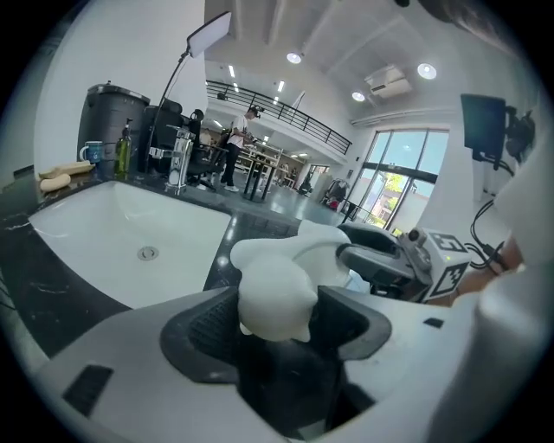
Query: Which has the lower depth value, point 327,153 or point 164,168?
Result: point 164,168
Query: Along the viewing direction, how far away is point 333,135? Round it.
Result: approximately 17 feet
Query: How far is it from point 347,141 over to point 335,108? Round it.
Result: approximately 6 feet
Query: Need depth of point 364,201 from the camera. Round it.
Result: approximately 15 feet
